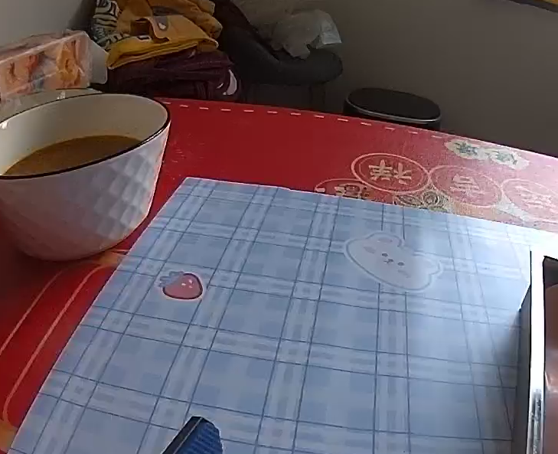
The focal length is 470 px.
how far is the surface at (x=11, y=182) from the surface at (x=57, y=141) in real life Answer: 124 millimeters
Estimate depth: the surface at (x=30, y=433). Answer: 186 millimeters
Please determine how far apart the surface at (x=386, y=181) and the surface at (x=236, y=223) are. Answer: 149 millimeters
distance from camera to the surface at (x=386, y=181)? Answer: 410 millimeters
